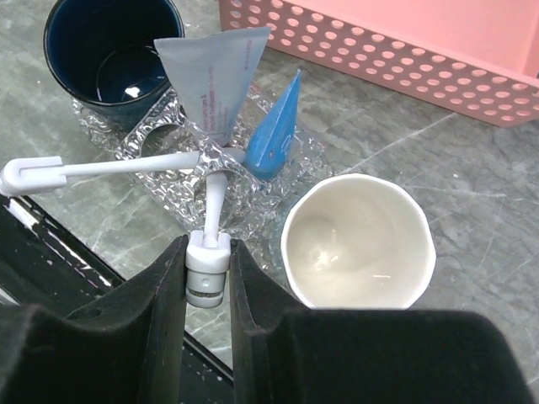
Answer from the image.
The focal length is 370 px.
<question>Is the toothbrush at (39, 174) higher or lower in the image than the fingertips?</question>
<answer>The toothbrush at (39, 174) is higher in the image.</answer>
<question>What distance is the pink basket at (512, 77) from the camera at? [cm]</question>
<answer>Looking through the camera, the pink basket at (512, 77) is about 23.8 cm away.</answer>
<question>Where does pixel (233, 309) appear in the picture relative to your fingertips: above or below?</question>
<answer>Pixel (233, 309) appears below the fingertips in the picture.</answer>
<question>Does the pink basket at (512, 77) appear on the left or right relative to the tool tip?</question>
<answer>Relative to the gripper, the pink basket at (512, 77) is on the right.</answer>
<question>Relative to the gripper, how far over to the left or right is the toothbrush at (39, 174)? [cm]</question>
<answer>Measured left/right from the fingertips, the toothbrush at (39, 174) sits 8.4 cm to the left.</answer>
